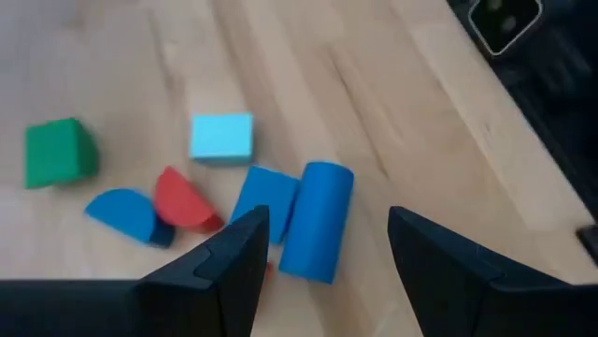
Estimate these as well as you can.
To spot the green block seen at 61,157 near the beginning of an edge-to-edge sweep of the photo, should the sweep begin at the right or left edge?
left
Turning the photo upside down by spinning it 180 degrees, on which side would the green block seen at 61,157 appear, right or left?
right
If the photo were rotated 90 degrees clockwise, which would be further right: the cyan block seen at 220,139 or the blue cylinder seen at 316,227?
the cyan block
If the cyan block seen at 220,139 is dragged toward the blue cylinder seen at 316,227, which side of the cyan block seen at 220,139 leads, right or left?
right
